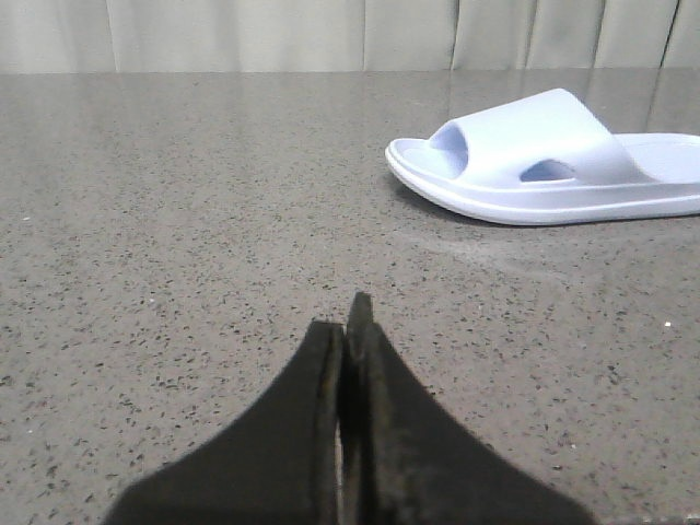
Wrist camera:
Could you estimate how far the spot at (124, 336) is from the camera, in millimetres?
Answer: about 232 millimetres
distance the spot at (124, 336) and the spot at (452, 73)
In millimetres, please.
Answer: about 585 millimetres
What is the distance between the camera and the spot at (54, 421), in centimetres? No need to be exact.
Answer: about 19 centimetres
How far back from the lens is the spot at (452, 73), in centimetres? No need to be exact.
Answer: about 70 centimetres
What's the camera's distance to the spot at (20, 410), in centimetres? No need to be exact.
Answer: about 20 centimetres
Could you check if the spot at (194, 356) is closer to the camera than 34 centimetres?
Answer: yes
